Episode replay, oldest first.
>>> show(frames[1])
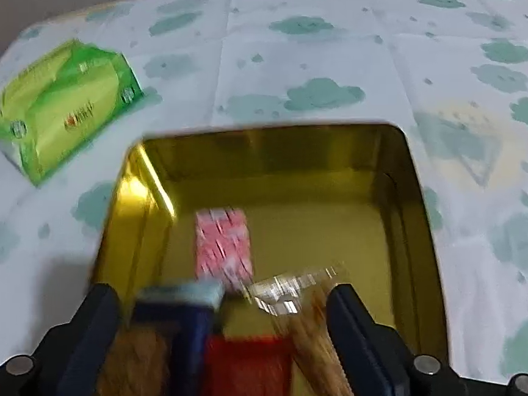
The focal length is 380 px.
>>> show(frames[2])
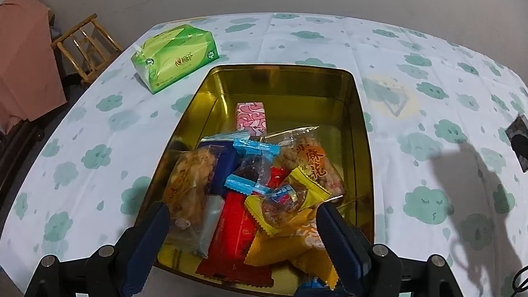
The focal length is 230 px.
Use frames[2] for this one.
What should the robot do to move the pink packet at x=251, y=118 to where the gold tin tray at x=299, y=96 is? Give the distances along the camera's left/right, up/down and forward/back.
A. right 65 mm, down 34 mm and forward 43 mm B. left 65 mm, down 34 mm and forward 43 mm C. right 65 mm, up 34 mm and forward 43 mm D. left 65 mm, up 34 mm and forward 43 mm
C
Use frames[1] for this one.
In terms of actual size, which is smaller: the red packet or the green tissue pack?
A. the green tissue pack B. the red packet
B
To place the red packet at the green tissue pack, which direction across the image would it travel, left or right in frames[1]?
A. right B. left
B
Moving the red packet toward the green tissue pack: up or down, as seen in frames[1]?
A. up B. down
A
